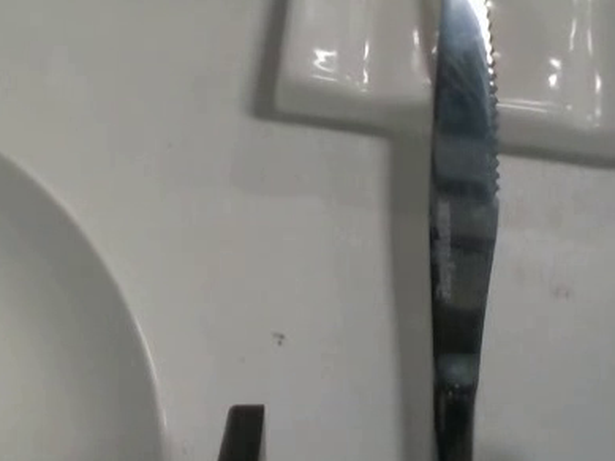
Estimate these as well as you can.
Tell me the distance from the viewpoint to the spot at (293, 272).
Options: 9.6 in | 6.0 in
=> 9.6 in
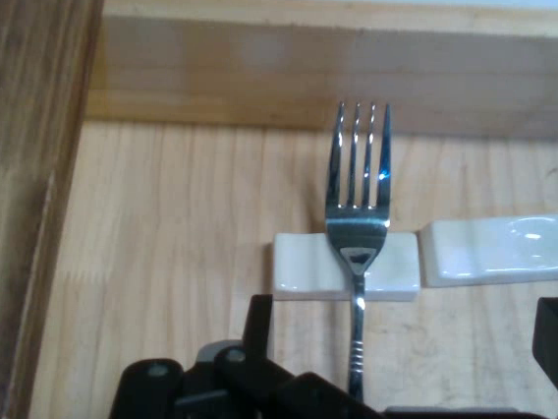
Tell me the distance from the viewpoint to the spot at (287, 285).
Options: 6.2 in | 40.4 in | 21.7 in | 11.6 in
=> 11.6 in
